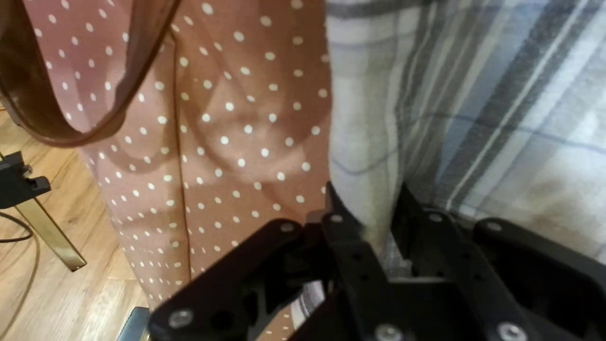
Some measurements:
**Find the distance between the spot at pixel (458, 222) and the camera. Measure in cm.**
around 13.7 centimetres

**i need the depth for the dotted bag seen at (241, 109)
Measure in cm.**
around 18.4 centimetres

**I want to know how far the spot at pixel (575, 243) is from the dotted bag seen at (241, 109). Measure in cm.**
around 15.3 centimetres

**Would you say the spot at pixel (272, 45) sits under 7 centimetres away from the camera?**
no

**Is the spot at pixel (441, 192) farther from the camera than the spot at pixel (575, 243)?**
yes

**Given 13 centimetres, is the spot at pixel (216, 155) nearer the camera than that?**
no

